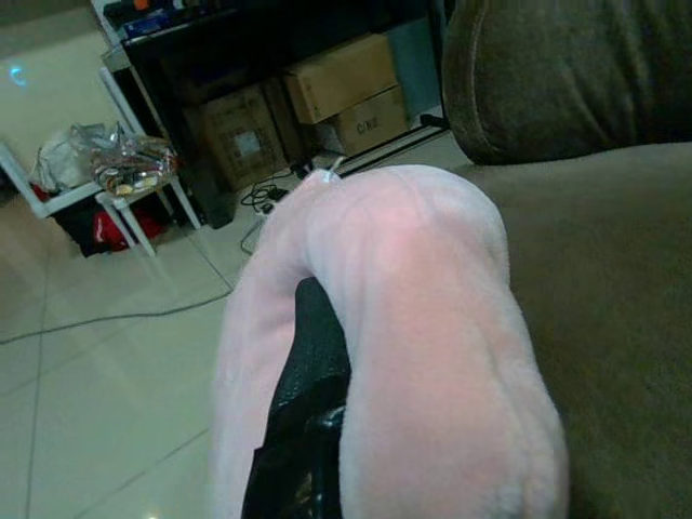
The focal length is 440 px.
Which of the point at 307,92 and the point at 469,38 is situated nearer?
the point at 469,38

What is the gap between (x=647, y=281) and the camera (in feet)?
0.99

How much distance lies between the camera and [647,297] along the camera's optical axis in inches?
11.41

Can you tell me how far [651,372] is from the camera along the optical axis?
0.25m

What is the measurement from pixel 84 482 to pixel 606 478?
960 mm

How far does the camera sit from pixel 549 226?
0.39m

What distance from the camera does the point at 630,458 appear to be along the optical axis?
22.1 cm

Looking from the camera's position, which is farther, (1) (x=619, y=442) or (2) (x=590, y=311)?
(2) (x=590, y=311)

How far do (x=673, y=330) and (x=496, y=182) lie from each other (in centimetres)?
28.2

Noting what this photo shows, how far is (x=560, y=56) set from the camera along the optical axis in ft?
1.70

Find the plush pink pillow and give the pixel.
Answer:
(423, 313)

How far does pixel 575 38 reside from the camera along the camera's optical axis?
51.0 cm

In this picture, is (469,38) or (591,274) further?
(469,38)

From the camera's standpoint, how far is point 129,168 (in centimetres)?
149.3

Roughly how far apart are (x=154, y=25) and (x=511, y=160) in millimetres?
1639

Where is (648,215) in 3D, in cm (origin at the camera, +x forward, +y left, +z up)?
(36.7, -25.4, 3.5)

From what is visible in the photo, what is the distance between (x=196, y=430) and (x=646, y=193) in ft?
2.79

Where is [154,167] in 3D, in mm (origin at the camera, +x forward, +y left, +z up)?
(1516, 668, 312)
